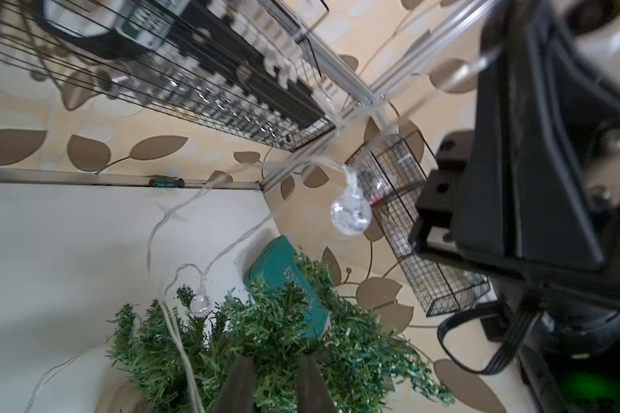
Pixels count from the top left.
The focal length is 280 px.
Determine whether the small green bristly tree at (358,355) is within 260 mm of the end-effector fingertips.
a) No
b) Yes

b)

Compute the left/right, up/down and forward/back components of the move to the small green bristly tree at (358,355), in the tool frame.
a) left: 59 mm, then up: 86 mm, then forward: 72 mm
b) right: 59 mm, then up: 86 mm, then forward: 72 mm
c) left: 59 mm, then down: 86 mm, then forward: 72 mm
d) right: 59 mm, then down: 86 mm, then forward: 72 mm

d)

